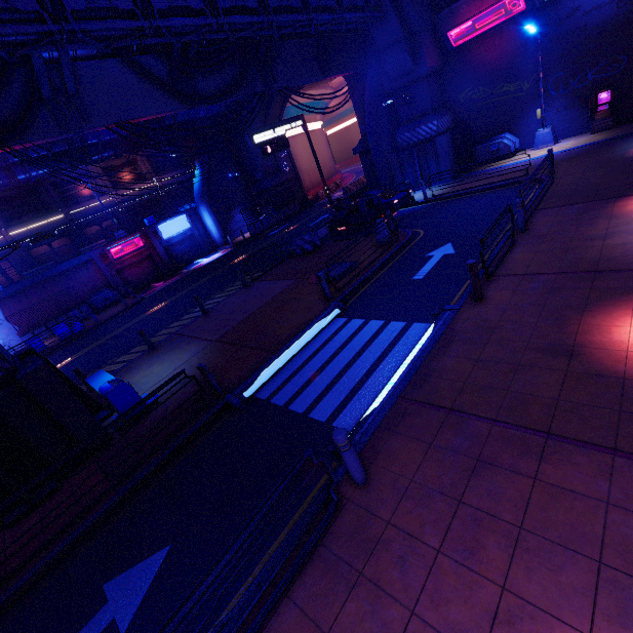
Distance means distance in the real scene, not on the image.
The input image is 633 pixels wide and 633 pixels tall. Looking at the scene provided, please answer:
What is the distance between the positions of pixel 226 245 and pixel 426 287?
28619 mm

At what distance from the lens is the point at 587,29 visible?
17105mm

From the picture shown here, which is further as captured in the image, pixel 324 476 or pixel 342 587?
pixel 324 476

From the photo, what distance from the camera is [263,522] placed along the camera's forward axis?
3.90m

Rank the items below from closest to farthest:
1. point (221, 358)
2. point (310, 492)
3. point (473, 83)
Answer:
point (310, 492) < point (221, 358) < point (473, 83)

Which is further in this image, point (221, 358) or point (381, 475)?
point (221, 358)

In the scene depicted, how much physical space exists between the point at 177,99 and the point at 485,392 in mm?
16283

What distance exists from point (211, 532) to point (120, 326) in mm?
19552

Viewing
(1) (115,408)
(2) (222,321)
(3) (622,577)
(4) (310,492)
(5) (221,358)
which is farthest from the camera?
(2) (222,321)

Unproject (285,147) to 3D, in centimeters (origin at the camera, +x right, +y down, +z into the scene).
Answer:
(-205, -1115, 2181)

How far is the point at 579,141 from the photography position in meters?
18.2

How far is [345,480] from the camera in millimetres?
5219

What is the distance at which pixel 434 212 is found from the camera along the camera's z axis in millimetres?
17229

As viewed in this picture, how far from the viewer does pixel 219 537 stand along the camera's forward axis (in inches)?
212

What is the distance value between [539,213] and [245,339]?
11.2 metres

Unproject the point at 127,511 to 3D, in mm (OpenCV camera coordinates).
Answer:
(-3886, 4013, 6658)

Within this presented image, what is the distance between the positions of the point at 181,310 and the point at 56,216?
2244cm

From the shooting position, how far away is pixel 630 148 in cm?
1403

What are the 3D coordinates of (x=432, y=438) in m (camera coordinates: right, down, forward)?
(1.88, 1.98, 5.31)

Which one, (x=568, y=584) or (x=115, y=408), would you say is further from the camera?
(x=115, y=408)

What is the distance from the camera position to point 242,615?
3758mm

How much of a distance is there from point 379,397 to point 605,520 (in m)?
3.67

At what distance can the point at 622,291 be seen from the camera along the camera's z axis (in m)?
6.67
